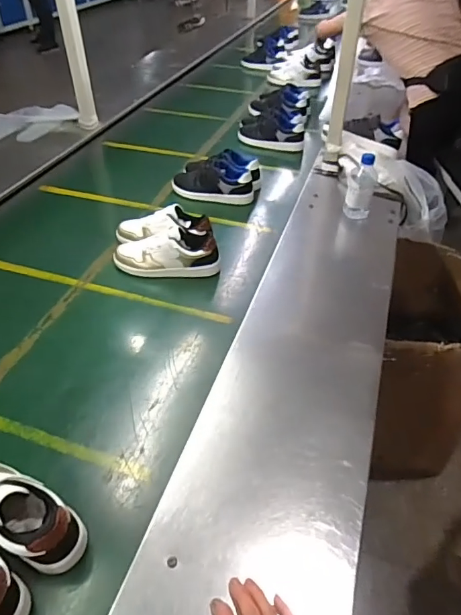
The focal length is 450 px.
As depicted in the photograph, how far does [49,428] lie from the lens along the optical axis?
739 millimetres

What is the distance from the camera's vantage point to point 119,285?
3.393ft

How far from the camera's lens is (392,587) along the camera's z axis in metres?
1.177

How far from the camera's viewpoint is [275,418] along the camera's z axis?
725mm

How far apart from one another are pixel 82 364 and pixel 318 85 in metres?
1.874

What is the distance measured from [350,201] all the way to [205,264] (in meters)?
0.438

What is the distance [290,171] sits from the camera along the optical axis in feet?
4.805

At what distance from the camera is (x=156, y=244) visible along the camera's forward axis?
3.294ft

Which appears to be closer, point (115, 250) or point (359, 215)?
point (115, 250)

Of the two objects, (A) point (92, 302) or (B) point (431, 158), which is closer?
(A) point (92, 302)

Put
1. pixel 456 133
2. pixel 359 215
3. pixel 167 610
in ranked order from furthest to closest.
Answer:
pixel 456 133, pixel 359 215, pixel 167 610

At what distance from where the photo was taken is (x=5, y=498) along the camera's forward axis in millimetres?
560

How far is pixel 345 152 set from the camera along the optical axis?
139.9 centimetres

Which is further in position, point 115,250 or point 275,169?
point 275,169

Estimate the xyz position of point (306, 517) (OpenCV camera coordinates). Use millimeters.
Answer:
(103, 285, 616)

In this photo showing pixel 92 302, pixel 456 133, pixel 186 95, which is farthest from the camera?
pixel 186 95

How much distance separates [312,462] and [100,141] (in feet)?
4.633

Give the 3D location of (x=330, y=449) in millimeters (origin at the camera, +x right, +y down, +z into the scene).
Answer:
(151, 215, 687)

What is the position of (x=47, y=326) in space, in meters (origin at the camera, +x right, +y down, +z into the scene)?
(-0.362, 0.038, 0.900)

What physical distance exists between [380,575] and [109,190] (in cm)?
151.2

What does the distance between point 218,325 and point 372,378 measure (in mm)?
309

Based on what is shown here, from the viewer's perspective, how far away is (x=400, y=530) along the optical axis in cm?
126.4

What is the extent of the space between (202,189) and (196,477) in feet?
2.783
